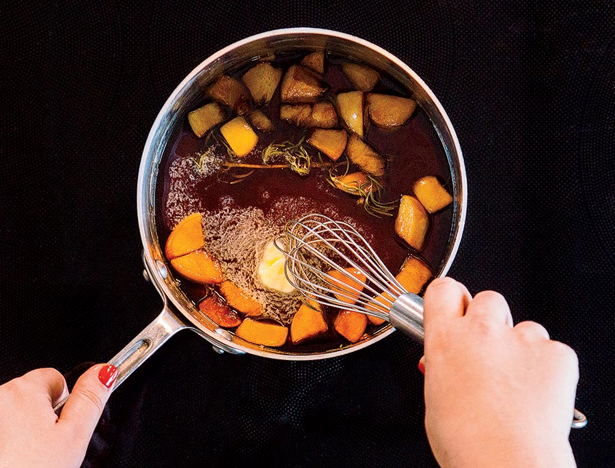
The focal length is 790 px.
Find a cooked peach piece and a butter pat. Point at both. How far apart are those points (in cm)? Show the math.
Cooked peach piece: pixel (412, 222), depth ≈ 48.4 cm
Butter pat: pixel (274, 270), depth ≈ 49.3 cm
Difference across the image ≈ 9.0 cm
Depth difference = 49.3 - 48.4 = 0.9 cm
Total distance = √(difference across the image² + depth difference²) = √(9.0² + 0.9²) = 9.0 cm
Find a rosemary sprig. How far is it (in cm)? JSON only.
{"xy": [363, 191], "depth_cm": 48.6}
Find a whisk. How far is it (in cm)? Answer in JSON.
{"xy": [348, 290], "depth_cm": 48.6}
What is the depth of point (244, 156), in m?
0.489
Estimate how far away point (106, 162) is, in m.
0.524
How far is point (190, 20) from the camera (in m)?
0.521
